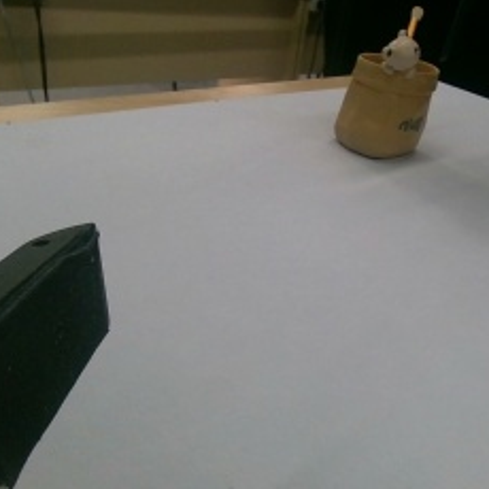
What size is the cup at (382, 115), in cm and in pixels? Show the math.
Actual size ≈ 7.2 cm
Edges: (371, 155), (395, 71)
Apparent size = √((395 - 371)² + (155 - 71)²) = 87 px
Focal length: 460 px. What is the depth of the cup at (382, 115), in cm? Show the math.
Depth = focal length × actual size / apparent size = 460 × 7.2 / 87 = 38.1 cm
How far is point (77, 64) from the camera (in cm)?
148.3
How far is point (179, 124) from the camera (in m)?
0.42
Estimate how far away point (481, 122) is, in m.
0.56
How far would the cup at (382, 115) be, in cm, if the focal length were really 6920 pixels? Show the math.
Depth = focal length × actual size / apparent size = 6920 × 7.2 / 87 = 572.7 cm
